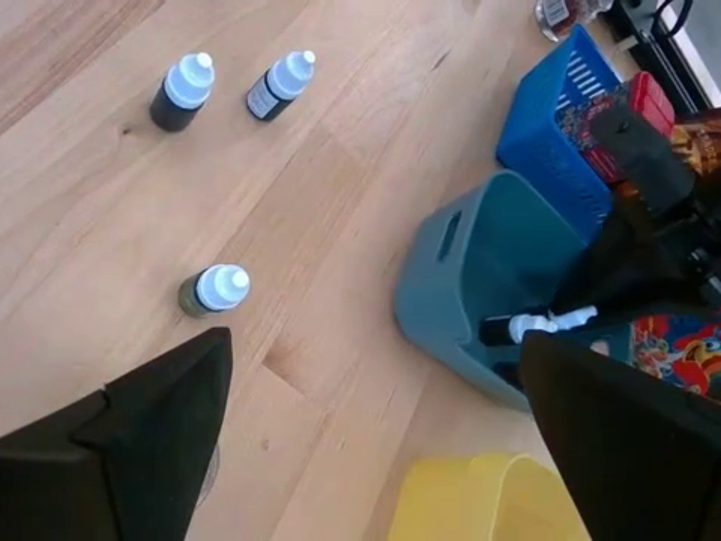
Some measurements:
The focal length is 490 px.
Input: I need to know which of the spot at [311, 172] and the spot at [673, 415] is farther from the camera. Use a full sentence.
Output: Depth comparison of the spot at [311, 172] and the spot at [673, 415]: the farther is the spot at [311, 172].
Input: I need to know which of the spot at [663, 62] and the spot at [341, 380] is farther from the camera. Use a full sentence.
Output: Depth comparison of the spot at [663, 62] and the spot at [341, 380]: the farther is the spot at [663, 62].
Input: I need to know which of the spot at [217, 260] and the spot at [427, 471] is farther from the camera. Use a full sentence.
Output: Depth comparison of the spot at [217, 260] and the spot at [427, 471]: the farther is the spot at [427, 471].
